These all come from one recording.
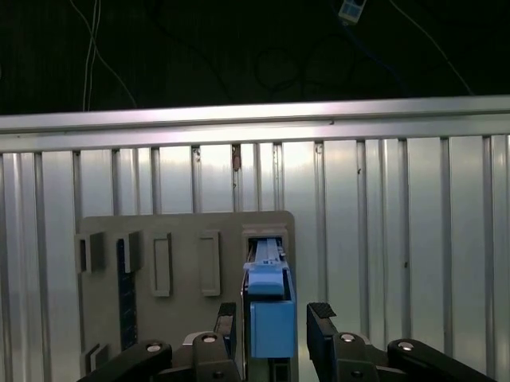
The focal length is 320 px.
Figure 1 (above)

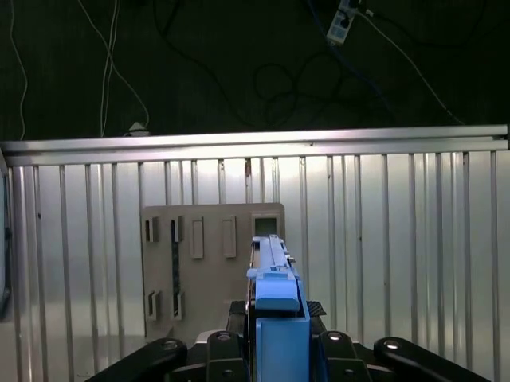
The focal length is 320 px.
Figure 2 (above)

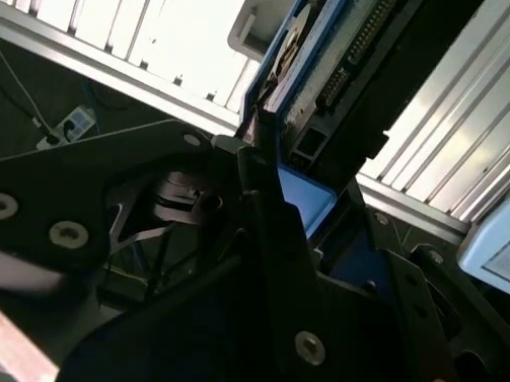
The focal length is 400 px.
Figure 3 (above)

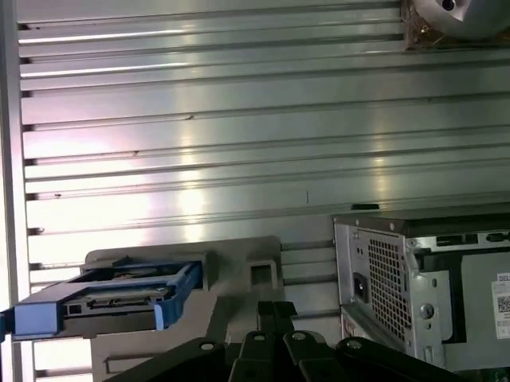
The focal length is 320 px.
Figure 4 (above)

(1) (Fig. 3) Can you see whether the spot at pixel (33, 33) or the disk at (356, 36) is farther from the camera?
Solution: The spot at pixel (33, 33).
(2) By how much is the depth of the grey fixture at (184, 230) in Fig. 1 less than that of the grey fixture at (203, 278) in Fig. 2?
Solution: 16.1 cm.
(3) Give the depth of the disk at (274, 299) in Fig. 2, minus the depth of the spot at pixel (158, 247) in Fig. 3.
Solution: -132.4 cm.
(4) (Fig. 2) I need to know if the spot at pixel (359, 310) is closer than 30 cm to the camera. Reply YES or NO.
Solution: NO.
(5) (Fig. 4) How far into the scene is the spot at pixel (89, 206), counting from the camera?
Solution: 36.2 cm.
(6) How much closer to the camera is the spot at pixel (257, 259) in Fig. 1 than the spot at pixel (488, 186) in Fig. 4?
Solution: 18.1 cm.
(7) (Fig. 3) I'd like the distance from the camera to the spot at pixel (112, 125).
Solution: 137.6 cm.
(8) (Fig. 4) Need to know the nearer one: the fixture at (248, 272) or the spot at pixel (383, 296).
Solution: The spot at pixel (383, 296).
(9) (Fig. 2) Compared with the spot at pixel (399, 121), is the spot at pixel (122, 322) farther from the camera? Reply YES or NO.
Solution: NO.
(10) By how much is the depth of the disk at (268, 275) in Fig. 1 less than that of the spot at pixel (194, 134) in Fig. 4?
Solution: 21.5 cm.
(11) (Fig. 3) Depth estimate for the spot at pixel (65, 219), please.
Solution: 7.0 cm.
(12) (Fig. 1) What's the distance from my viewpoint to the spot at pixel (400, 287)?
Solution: 30.5 cm.
